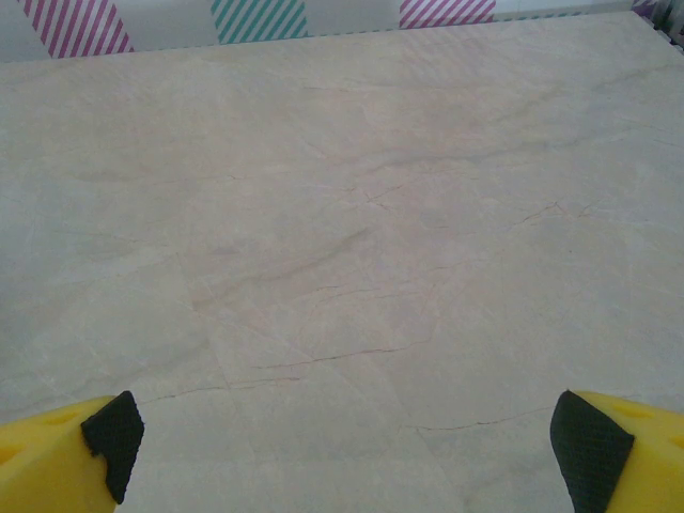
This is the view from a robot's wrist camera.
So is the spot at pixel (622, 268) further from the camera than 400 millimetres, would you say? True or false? false
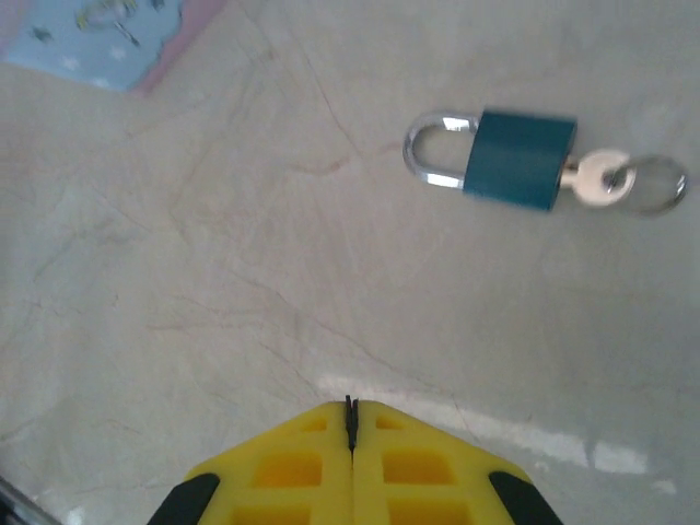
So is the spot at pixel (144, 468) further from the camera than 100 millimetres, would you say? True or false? true
